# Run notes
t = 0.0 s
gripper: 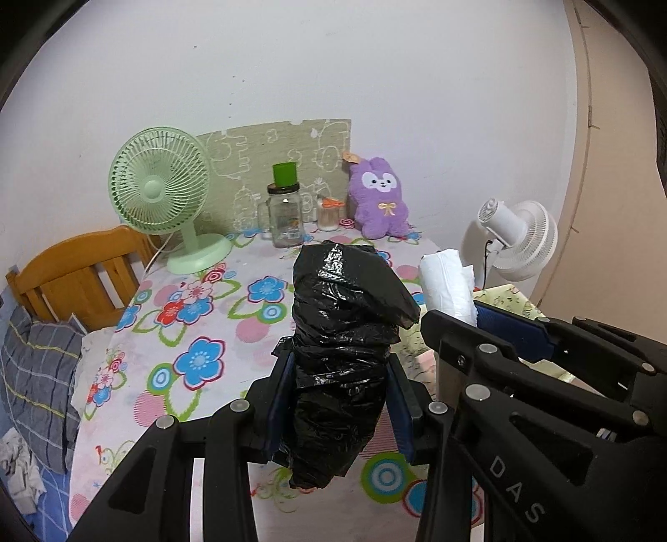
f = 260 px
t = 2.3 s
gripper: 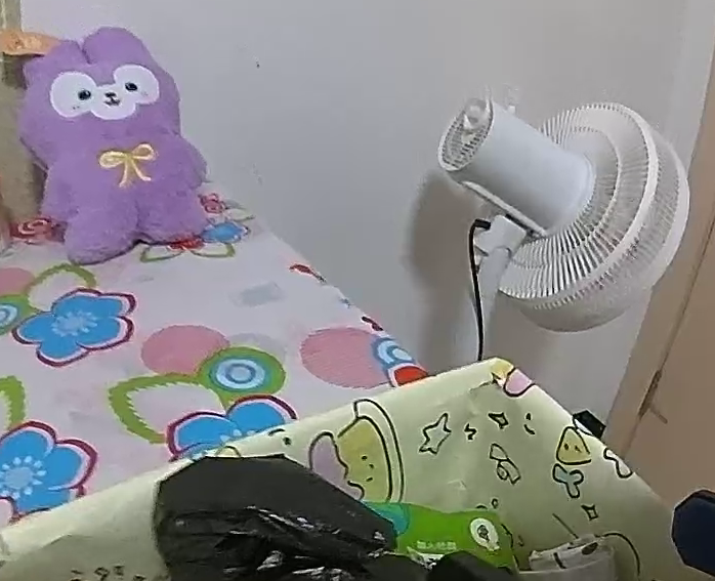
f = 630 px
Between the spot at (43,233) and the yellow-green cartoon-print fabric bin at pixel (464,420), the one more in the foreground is the yellow-green cartoon-print fabric bin at pixel (464,420).
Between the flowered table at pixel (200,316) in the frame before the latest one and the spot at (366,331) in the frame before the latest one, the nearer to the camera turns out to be the spot at (366,331) in the frame before the latest one.
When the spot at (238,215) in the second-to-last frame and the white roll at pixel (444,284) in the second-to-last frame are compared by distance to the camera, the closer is the white roll at pixel (444,284) in the second-to-last frame.
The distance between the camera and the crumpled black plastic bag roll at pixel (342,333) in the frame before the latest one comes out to 98 mm.
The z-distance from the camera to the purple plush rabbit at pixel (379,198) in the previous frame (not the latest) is 574 mm.
